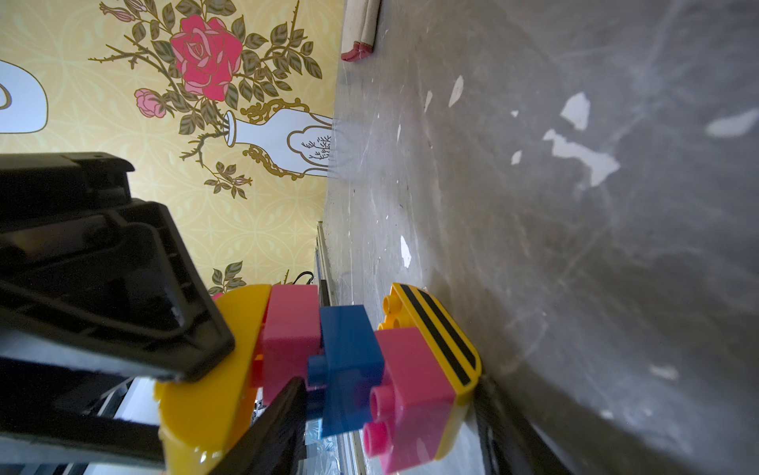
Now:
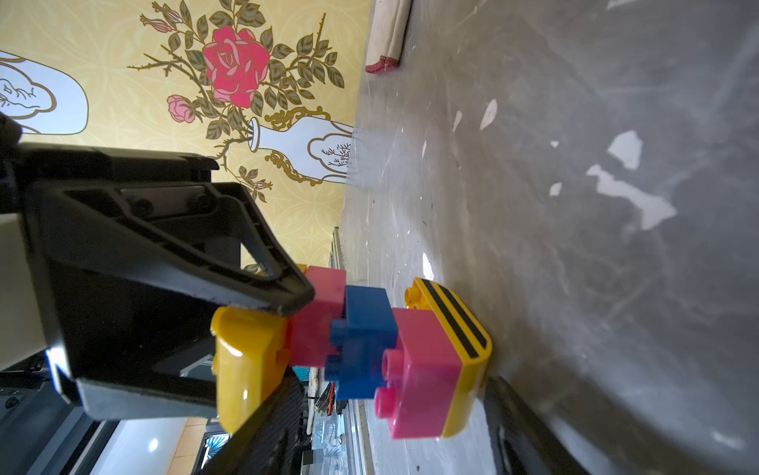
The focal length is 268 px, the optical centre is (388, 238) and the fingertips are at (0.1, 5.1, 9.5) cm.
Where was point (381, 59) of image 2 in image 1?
[355, 44]
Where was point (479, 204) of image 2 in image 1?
[450, 180]
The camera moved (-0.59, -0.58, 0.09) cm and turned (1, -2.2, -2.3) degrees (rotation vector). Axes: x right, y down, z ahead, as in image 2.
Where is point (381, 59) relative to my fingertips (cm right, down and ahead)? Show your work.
In image 1: (355, 44)
Lens distortion: small
With the camera's turn undone = (355, 44) rotated by (-1, 2.2, 2.3) degrees = (373, 51)
Disparity in x = 373 − 381 = -8 px, too small to triangulate
Estimated depth ≈ 23.2 cm
Right of the camera ≈ -0.6 cm
Down from the camera ≈ -14.5 cm
Offset = (right, down, depth) − fingertips = (-0.6, -14.5, 23.2) − (0.1, 5.1, 9.5) = (-0.7, -19.6, 13.7) cm
Between the fingers? no
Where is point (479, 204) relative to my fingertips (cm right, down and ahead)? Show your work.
In image 1: (450, 180)
Lens distortion: small, but non-square pixels can throw off triangulation
Estimated depth ≈ 10.0 cm
Right of the camera = (x − centre x) × depth / focal length = (479 − 388) × 10.0 / 268 = 3.4 cm
Down from the camera = (y − centre y) × depth / focal length = (204 − 238) × 10.0 / 268 = -1.3 cm
Offset = (right, down, depth) − fingertips = (3.4, -1.3, 10.0) − (0.1, 5.1, 9.5) = (3.3, -6.4, 0.5) cm
Between the fingers? no
